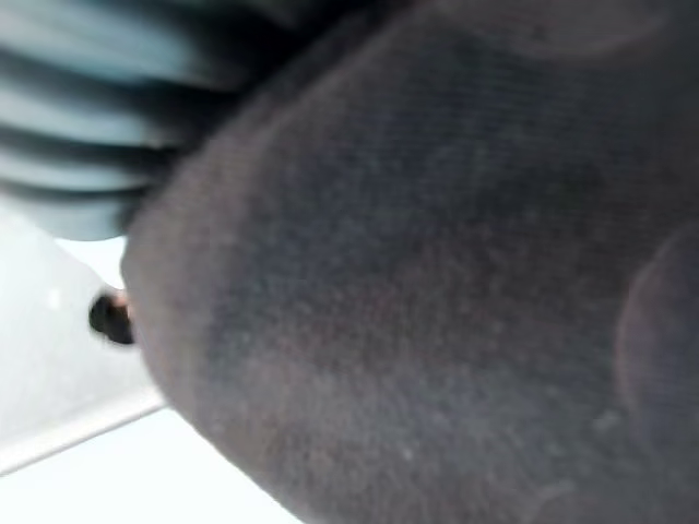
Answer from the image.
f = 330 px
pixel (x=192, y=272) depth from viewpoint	0.07m.
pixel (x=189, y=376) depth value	0.07m.
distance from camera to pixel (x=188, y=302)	0.07m.
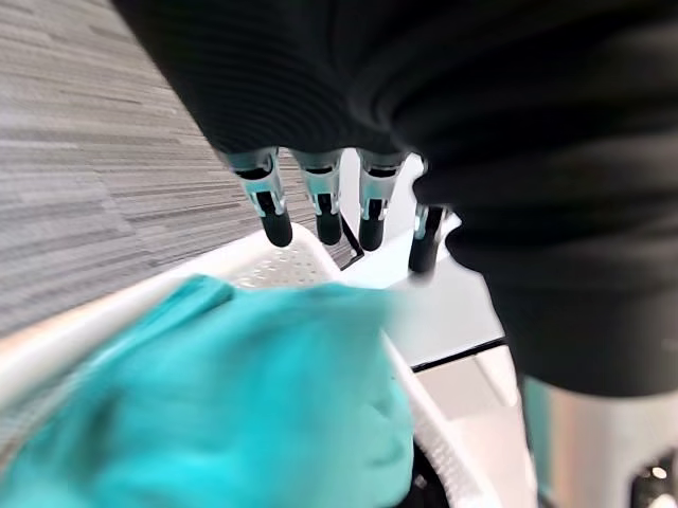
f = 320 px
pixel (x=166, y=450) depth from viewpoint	0.14m.
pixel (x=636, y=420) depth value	0.06m.
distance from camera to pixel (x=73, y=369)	0.14m.
